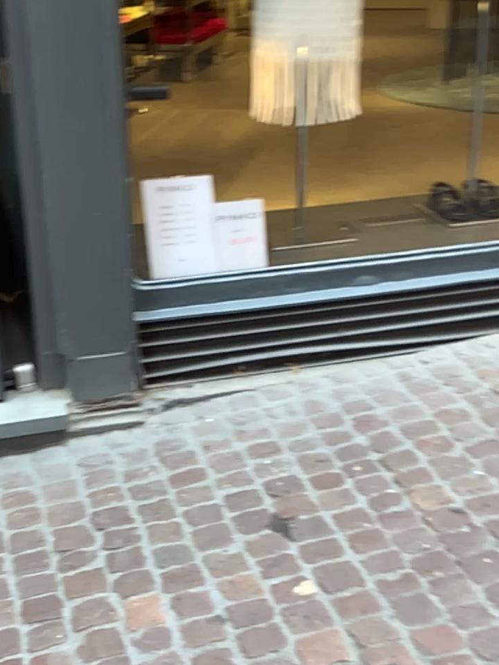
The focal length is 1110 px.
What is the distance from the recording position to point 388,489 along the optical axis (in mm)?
2814

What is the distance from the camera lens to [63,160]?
2.99m

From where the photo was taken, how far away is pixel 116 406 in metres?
3.28

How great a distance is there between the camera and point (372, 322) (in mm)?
3562

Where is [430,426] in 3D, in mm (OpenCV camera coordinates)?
(500, 264, 3077)

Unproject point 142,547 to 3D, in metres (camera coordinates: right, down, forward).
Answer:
(-0.26, 0.53, 2.67)

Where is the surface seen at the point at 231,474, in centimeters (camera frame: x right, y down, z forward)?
(-5, 38, 295)

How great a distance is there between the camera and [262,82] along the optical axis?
3.49 metres

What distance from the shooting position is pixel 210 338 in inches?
135

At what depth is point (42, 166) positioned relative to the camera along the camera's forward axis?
2986 millimetres

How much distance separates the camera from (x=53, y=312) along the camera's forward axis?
10.3 feet

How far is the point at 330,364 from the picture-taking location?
350 cm

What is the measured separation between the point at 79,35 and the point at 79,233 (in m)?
0.53
